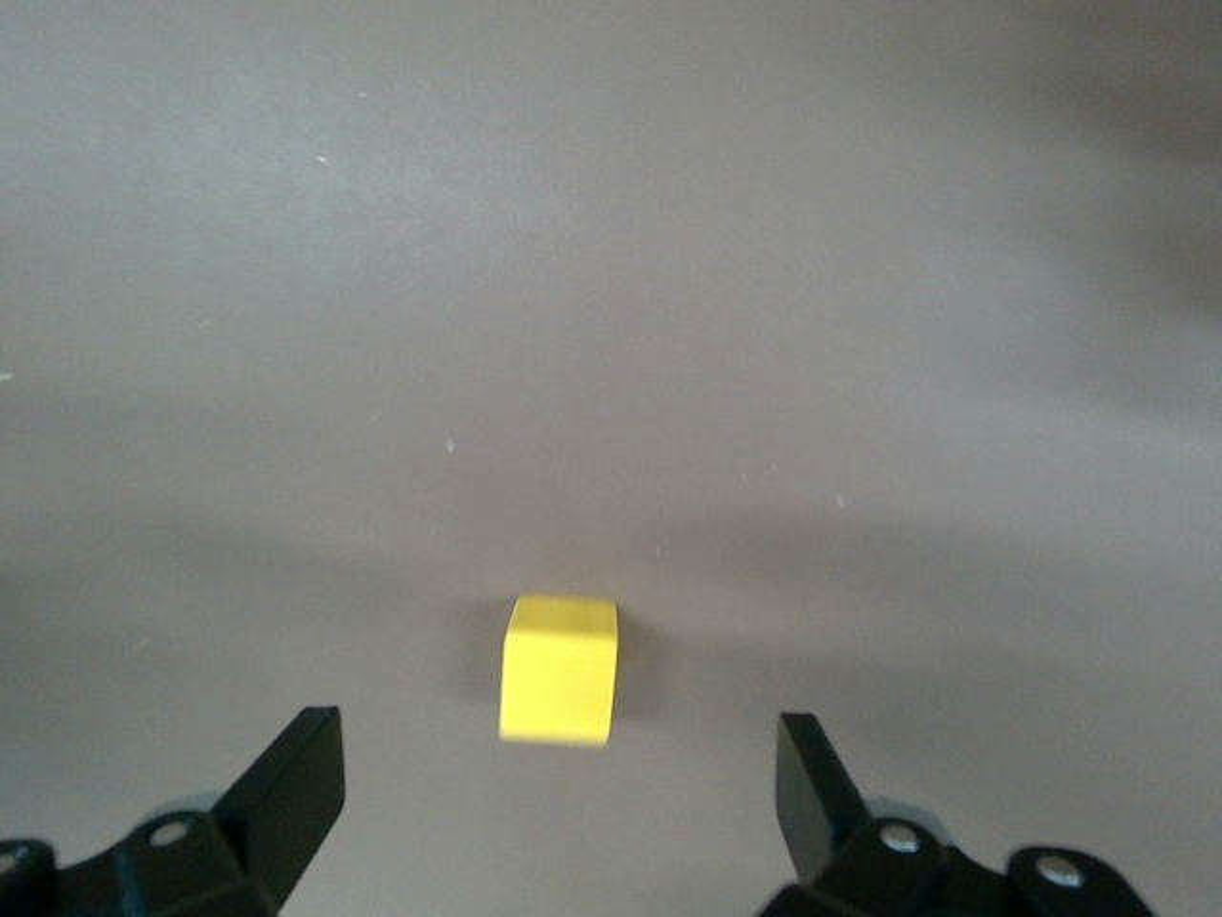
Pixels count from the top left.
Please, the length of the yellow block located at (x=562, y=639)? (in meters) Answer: 0.068 m.
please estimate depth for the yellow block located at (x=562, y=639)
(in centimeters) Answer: 31.9 cm.
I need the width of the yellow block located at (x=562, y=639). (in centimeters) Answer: 4.8 cm.
